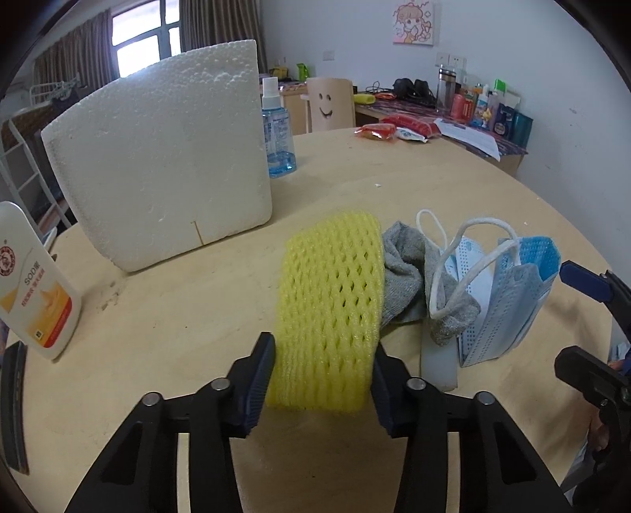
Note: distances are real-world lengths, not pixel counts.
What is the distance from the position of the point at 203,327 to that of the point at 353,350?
10.5 cm

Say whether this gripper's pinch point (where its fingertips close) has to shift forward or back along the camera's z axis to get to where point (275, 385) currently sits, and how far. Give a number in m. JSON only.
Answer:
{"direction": "back", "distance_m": 0.023}

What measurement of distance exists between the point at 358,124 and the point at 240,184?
0.818 metres

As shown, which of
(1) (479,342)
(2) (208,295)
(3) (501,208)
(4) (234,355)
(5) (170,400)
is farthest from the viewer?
(3) (501,208)

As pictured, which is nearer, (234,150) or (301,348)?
(301,348)

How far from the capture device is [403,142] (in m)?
0.397

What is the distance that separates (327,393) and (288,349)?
2.9 cm

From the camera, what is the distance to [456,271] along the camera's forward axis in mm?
153

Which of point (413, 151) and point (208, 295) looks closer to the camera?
point (208, 295)

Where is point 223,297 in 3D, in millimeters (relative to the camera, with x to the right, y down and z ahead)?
(-68, 16, 164)

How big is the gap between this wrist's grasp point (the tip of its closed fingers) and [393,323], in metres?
0.052

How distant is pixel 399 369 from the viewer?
86 mm

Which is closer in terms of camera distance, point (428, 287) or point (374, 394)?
point (374, 394)

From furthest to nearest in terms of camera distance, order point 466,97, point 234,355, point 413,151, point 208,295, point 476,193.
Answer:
point 466,97, point 413,151, point 476,193, point 208,295, point 234,355

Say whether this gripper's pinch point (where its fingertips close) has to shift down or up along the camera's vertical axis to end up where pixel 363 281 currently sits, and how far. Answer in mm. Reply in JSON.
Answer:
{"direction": "up", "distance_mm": 32}

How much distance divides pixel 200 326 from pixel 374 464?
0.135m

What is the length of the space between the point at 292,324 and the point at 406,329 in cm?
7.5

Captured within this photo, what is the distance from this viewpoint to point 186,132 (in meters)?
0.126

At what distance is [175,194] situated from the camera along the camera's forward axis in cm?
15.4

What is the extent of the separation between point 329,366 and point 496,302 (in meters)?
0.080

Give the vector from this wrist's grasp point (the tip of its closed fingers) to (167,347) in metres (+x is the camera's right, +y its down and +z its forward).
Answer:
(-0.101, 0.014, 0.006)

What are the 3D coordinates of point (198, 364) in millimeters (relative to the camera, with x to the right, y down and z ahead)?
(-73, 55, 130)

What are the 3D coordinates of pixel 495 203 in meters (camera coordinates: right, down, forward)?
(0.247, -0.100, 0.260)

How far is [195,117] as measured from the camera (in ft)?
0.399

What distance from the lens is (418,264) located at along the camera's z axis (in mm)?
135

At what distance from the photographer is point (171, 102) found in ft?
0.346

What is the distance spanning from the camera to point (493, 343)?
0.104 metres
